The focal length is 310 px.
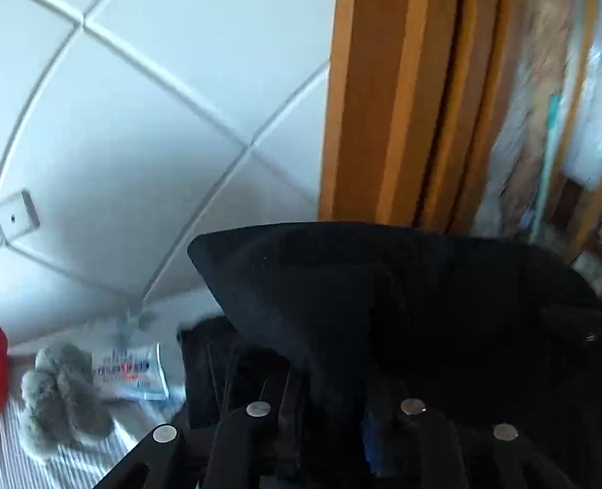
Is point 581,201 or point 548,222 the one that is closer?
point 581,201

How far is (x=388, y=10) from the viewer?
1.357 ft

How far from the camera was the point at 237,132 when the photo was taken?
55.0 centimetres

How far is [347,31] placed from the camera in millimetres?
424

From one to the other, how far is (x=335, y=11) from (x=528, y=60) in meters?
0.625

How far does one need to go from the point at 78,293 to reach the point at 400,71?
0.796 metres

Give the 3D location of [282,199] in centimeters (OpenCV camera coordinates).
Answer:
(-4.2, -10.1, 68.3)

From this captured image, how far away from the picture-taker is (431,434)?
2.27 inches

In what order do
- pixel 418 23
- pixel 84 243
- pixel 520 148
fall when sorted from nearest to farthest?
pixel 418 23
pixel 84 243
pixel 520 148

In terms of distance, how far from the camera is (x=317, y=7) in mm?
454

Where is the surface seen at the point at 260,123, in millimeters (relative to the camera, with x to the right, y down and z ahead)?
(-82, -235, 561)

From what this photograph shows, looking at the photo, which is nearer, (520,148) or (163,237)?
(163,237)

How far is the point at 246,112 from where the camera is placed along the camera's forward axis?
537 millimetres

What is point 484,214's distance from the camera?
2.793 feet

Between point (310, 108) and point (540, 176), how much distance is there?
829 mm

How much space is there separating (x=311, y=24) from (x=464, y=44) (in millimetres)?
318

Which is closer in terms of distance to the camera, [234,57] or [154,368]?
[154,368]

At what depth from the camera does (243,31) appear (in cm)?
43.8

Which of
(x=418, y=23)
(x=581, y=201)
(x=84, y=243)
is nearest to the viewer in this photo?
(x=418, y=23)

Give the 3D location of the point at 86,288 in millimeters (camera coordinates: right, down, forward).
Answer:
(-468, 83, 545)

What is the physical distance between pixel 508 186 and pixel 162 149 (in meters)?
0.997

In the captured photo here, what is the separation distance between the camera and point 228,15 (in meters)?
0.407

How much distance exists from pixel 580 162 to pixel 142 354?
147.7cm
